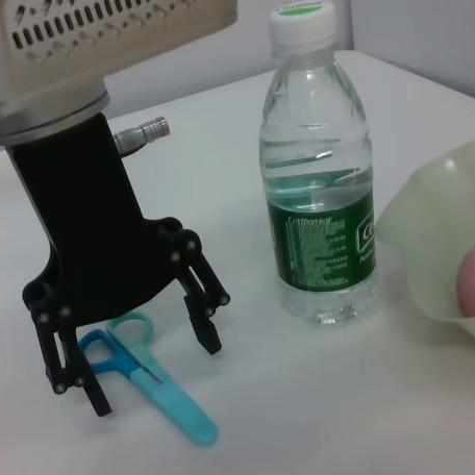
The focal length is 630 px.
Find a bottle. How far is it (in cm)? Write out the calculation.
Pixel: (321, 199)
Edge pixels: (261, 166), (371, 159)
Size in pixels = sqrt((371 - 261)**2 + (166 - 159)**2) = 110 px
True size ~ 5.7 cm
Depth = focal length * true size / size in pixels = 630 * 5.7 / 110 = 32.6 cm
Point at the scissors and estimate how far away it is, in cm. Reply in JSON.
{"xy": [156, 389], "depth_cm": 34.9}
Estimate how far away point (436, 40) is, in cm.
64.4
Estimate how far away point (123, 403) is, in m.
0.35
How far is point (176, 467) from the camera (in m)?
0.31
